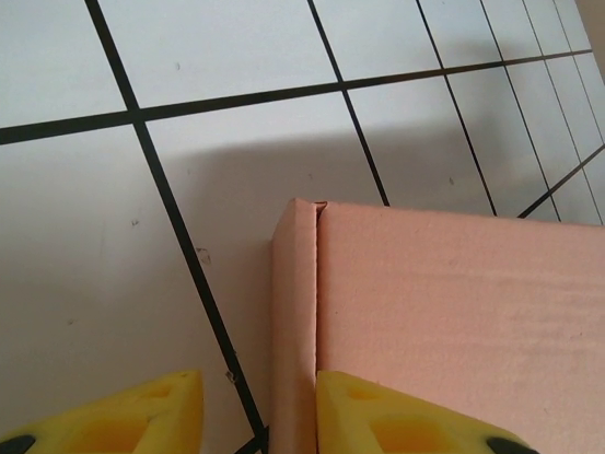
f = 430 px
**Question:** fingertips—the cardboard at (x=472, y=314) distance?
**Answer:** 2.5in

